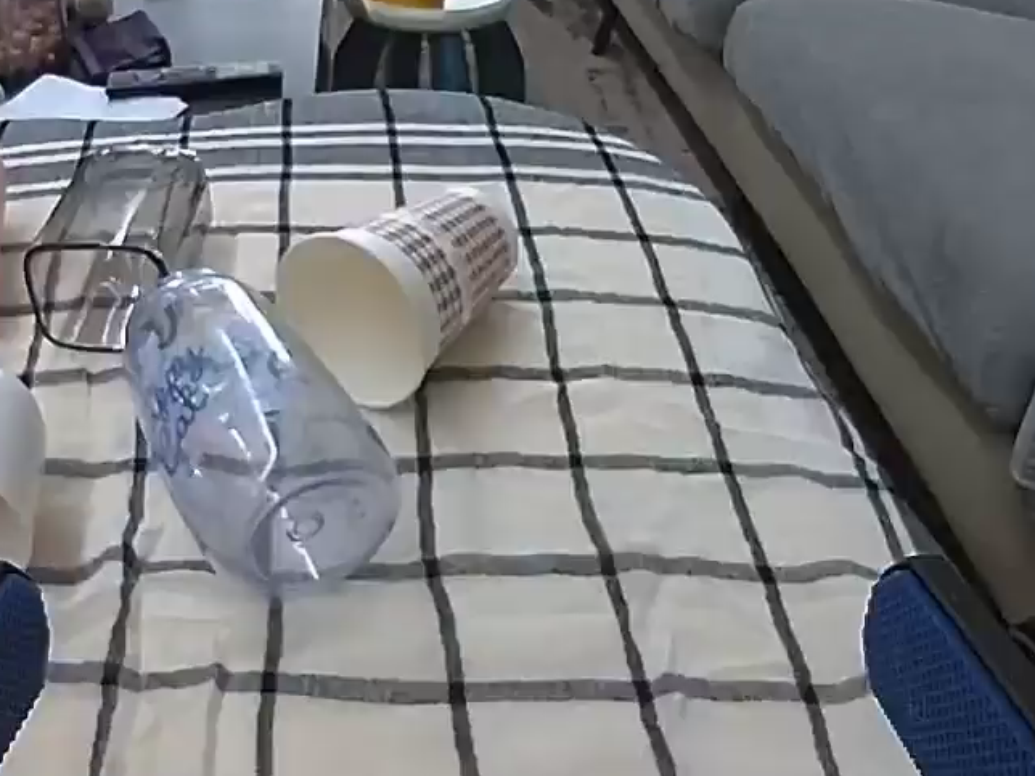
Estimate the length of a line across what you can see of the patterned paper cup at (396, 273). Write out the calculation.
Real span ~ 6.1 cm
Opposite edges: (350, 227), (459, 336)
Span in the image = sqrt((459 - 350)**2 + (336 - 227)**2) = 154 px
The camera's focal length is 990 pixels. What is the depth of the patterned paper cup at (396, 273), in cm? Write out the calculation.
Distance from the camera = focal length * real span / span in the image = 990 * 6.1 / 154 = 39.2 cm
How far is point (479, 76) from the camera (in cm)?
160.2
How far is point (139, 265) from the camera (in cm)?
42.7
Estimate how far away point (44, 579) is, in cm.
31.7
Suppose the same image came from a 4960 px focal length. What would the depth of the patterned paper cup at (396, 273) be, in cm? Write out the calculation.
Distance from the camera = focal length * real span / span in the image = 4960 * 6.1 / 154 = 196.5 cm
